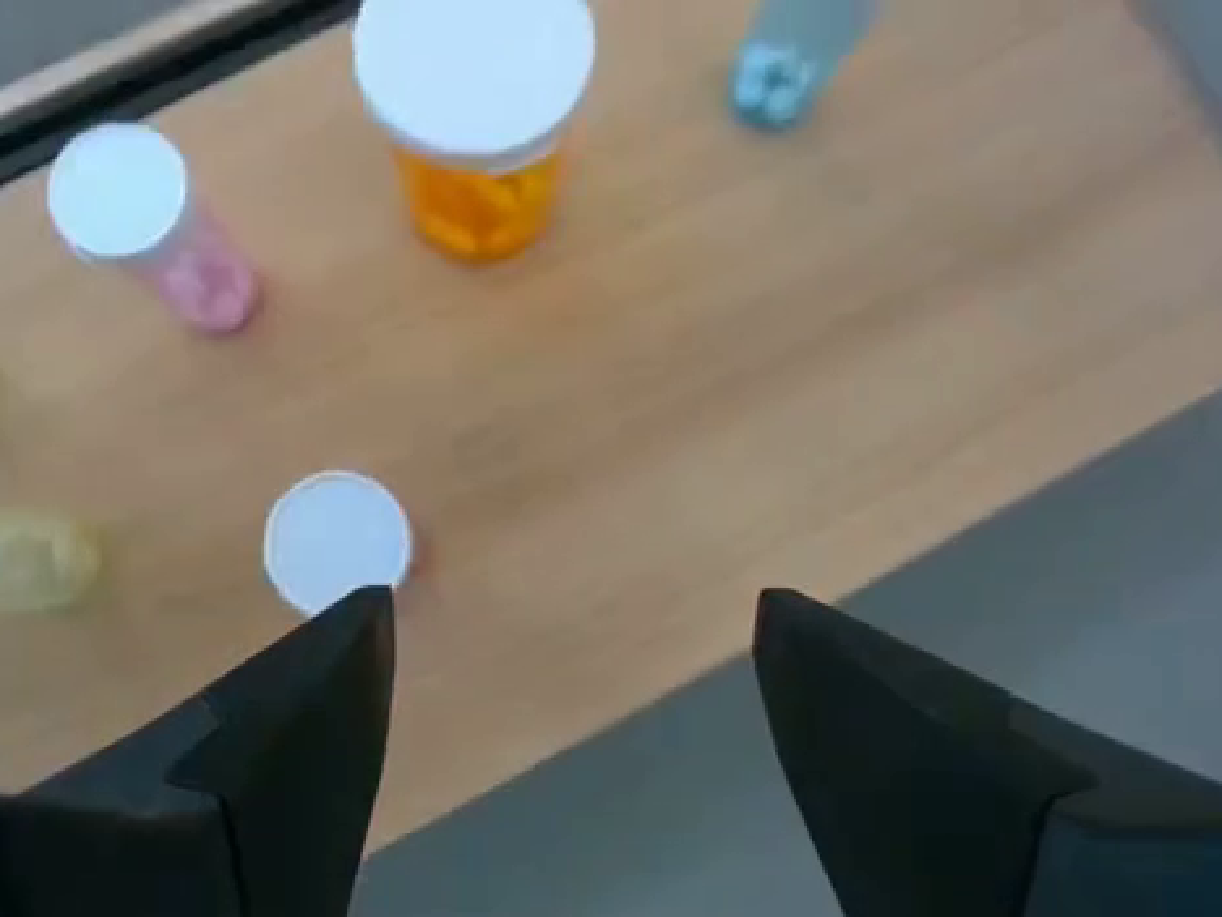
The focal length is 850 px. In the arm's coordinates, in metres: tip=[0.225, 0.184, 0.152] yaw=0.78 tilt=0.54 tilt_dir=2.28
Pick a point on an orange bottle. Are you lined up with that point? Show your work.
Orange bottle: at (473, 129)
Going straight down, the gripper lands at: (527, 630)
Offset right in the image ≈ -0.014 m
Offset up in the image ≈ 0.090 m
Image right, in the arm's axes = (cos(yaw), sin(yaw)) = (cos(0.78), sin(0.78)) = (0.711, 0.703)
Image up, in the arm's axes = (-sin(yaw), cos(yaw)) = (-0.703, 0.711)
Move = offset right · image right + offset up · image up = -0.014 · (0.711, 0.703) + 0.090 · (-0.703, 0.711) = (-0.073, 0.054) m
New position = tip + move = (0.225, 0.184) + (-0.073, 0.054) = (0.152, 0.238) m
Distance to move = √((-0.073)² + 0.054²) = 0.091 m
Lined up (within 0.02 m)? 0.091 ≥ 0.02, so no
